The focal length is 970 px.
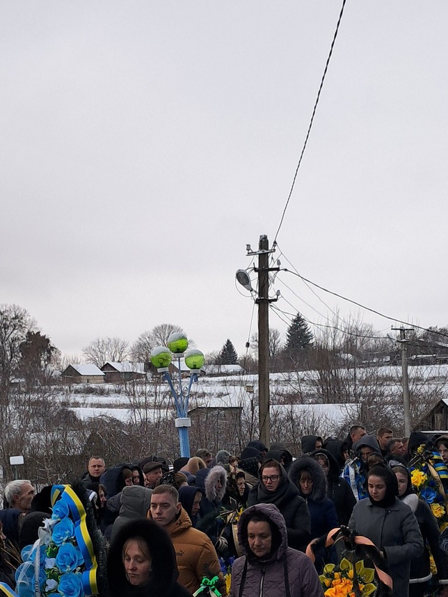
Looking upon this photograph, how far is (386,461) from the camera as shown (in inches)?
367

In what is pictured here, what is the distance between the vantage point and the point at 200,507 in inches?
354

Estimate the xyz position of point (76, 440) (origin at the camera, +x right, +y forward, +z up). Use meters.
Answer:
(-5.60, 36.22, -5.41)

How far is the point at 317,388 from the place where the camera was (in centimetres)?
4737

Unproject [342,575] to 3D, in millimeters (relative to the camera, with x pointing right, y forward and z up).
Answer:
(761, 6110, -1782)

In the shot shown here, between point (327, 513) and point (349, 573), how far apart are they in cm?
306

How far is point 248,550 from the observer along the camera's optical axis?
542cm

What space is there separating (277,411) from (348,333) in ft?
16.8

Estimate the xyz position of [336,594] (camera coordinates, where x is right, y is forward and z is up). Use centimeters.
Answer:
(72, 606, -189)

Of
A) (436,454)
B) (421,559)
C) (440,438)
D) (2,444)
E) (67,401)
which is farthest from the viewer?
(67,401)

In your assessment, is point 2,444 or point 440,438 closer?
point 440,438

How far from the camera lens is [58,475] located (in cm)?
3072

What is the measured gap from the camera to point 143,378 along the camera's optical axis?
46.3 m

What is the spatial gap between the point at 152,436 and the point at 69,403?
5714 millimetres

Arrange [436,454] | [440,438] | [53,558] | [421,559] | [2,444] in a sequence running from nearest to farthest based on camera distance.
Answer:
1. [53,558]
2. [421,559]
3. [436,454]
4. [440,438]
5. [2,444]

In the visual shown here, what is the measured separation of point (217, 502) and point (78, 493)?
2.30 m

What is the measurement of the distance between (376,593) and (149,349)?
135 feet

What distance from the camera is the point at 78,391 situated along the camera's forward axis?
52066 millimetres

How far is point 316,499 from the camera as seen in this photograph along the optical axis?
9141mm

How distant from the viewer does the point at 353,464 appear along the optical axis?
10638mm

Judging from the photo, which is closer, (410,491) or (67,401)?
(410,491)

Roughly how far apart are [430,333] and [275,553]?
33.9 m
